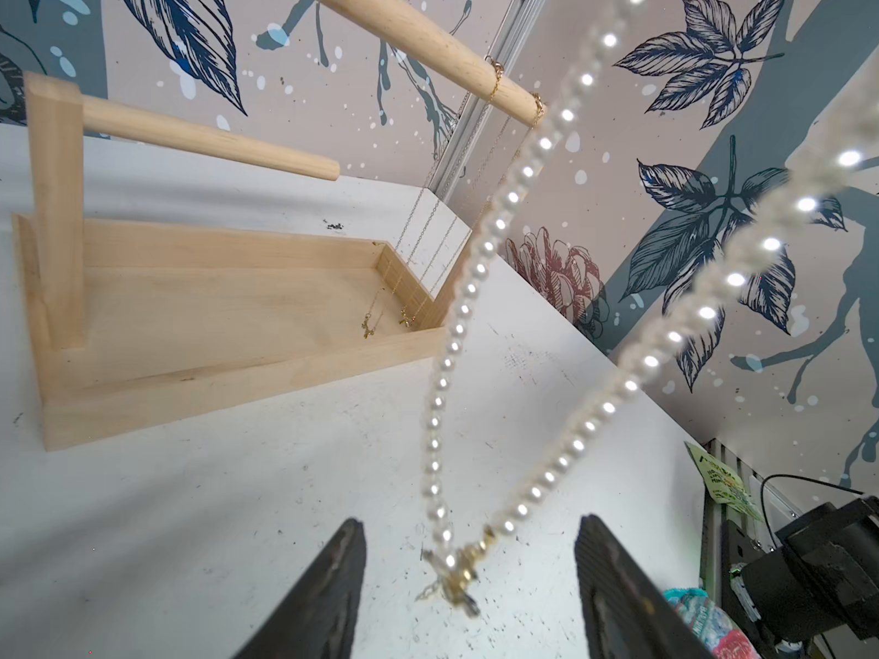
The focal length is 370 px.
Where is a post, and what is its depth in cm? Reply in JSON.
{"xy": [52, 97], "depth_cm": 15.6}
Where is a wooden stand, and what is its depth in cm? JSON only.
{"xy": [184, 321], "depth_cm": 28.4}
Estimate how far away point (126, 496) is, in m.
0.20
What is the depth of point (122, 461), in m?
0.21
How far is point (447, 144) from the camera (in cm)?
81.8
